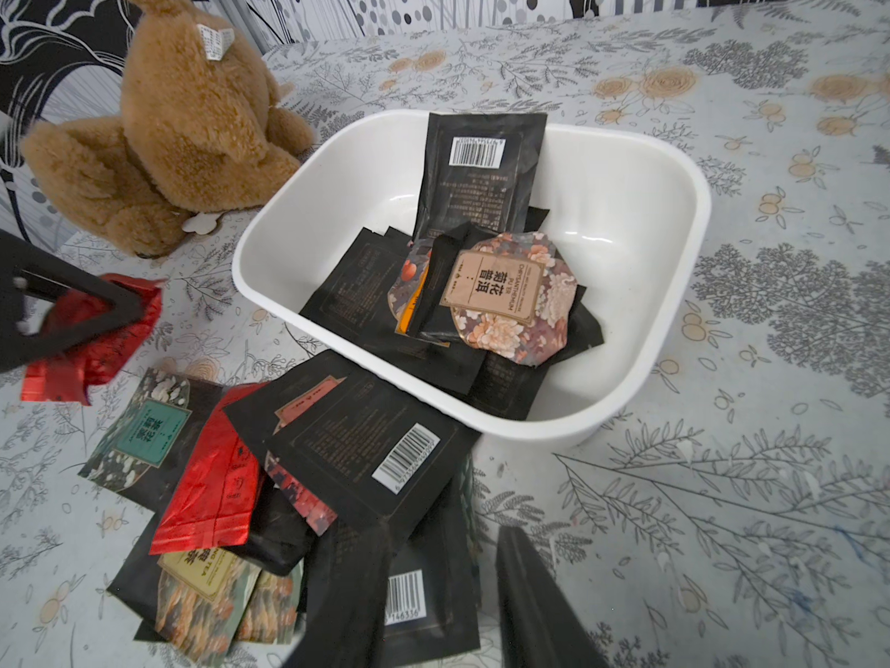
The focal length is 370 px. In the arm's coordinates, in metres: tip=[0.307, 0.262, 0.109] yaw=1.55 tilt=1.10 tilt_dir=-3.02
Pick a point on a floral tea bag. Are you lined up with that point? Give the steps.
Floral tea bag: at (509, 295)
Going straight down, the gripper lands at: (498, 579)
Error right in the image ≈ 0.022 m
Error up in the image ≈ 0.116 m
Image right, in the arm's axes = (cos(yaw), sin(yaw)) = (cos(1.55), sin(1.55)) = (0.021, 1.000)
Image up, in the arm's axes = (-sin(yaw), cos(yaw)) = (-1.000, 0.021)
Move = error right * image right + error up * image up = 0.022 * (0.021, 1.000) + 0.116 * (-1.000, 0.021) = (-0.116, 0.024) m
Goal = tip + move = (0.307, 0.262) + (-0.116, 0.024) = (0.191, 0.286) m
Length of the move = sqrt((-0.116)^2 + 0.024^2) = 0.118 m
Lined up (within 0.02 m)? 0.118 >= 0.02, so no
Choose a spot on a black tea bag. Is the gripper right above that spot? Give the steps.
Black tea bag: at (483, 168)
Going straight down, the gripper lands at: (498, 579)
Error right in the image ≈ 0.015 m (measured parallel to the ground, though from here the point appears left of the landing spot)
Error up in the image ≈ 0.196 m
Image right, in the arm's axes = (cos(yaw), sin(yaw)) = (cos(1.55), sin(1.55)) = (0.021, 1.000)
Image up, in the arm's axes = (-sin(yaw), cos(yaw)) = (-1.000, 0.021)
Move = error right * image right + error up * image up = 0.015 * (0.021, 1.000) + 0.196 * (-1.000, 0.021) = (-0.196, 0.019) m
Goal = tip + move = (0.307, 0.262) + (-0.196, 0.019) = (0.111, 0.281) m
Length of the move = sqrt((-0.196)^2 + 0.019^2) = 0.197 m
Lined up (within 0.02 m)? 0.197 >= 0.02, so no
